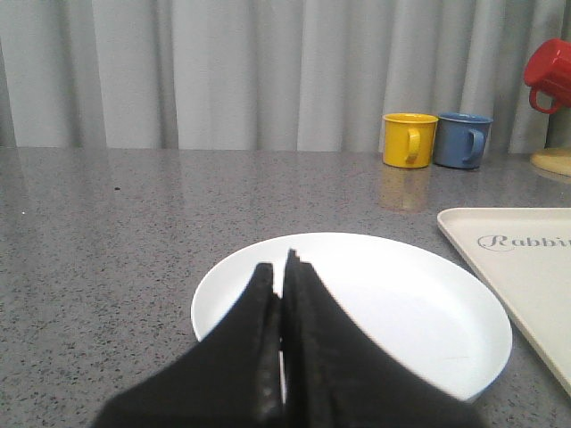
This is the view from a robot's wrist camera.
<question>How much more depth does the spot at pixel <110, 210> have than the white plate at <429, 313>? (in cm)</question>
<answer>Relative to the camera, the spot at pixel <110, 210> is deeper than the white plate at <429, 313> by 17.1 centimeters.</answer>
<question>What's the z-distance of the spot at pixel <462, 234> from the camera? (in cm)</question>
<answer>The camera sees the spot at pixel <462, 234> at a depth of 39.8 centimeters.</answer>
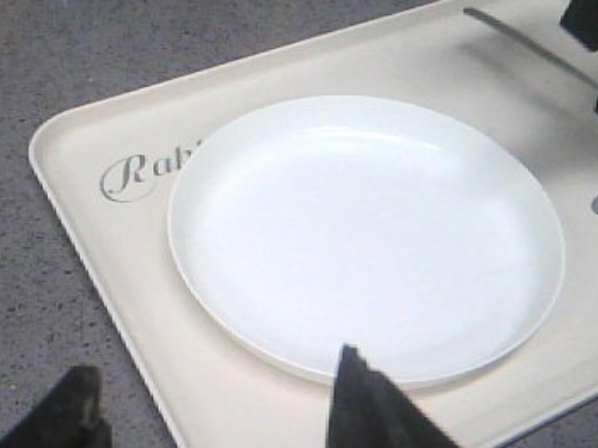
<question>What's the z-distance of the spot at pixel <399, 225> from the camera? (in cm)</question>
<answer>The camera sees the spot at pixel <399, 225> at a depth of 41.8 centimeters.</answer>
